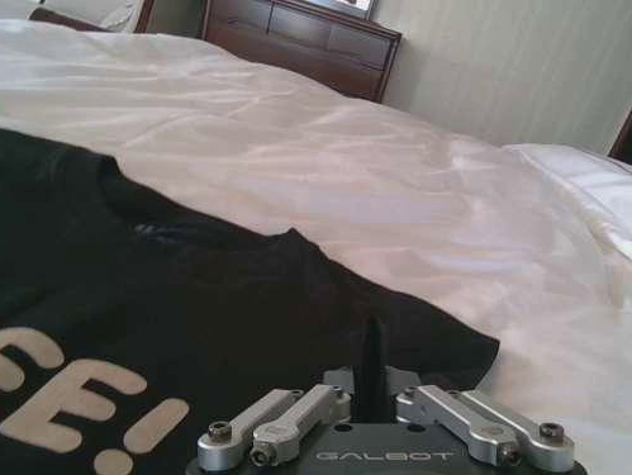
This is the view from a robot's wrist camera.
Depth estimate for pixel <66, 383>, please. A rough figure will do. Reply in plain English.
Around 21 centimetres.
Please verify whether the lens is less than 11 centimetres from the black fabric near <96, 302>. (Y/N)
N
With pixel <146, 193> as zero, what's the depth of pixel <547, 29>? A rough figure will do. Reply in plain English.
By about 259 centimetres.
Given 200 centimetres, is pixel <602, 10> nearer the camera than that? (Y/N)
N
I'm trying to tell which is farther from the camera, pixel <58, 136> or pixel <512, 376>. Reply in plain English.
It's pixel <58, 136>.
